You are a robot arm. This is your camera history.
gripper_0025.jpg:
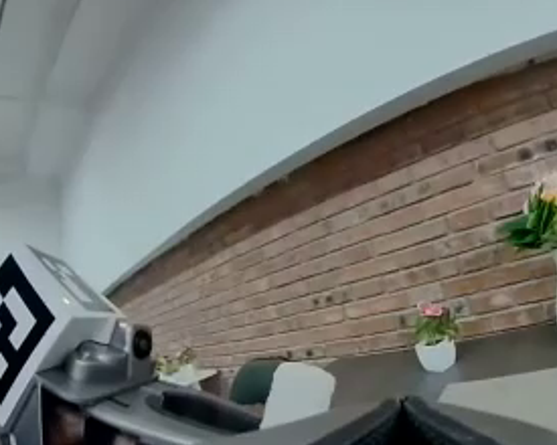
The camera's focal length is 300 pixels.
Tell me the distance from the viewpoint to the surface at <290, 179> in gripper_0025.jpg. About 113.0cm.
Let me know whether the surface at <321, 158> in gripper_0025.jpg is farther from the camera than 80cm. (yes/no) Yes.
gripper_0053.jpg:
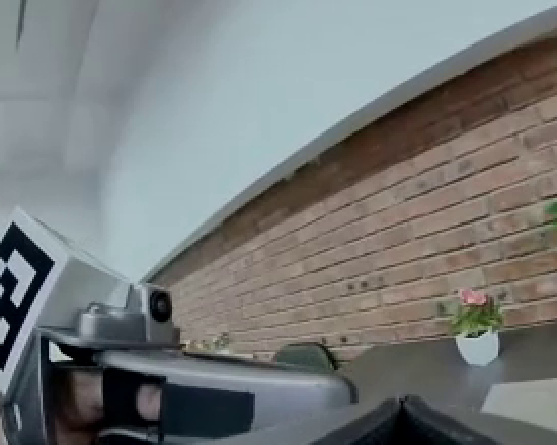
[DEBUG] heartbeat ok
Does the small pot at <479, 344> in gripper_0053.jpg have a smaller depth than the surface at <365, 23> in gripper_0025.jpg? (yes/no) Yes.
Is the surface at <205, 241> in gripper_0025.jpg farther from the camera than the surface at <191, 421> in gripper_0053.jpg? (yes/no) Yes.
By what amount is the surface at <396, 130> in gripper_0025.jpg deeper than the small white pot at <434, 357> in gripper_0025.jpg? About 27.2cm.
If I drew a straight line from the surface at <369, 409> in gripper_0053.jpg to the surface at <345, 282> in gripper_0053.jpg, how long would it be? About 95.0cm.
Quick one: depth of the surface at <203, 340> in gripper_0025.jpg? About 160.5cm.
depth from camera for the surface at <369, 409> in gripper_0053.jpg About 9.0cm.
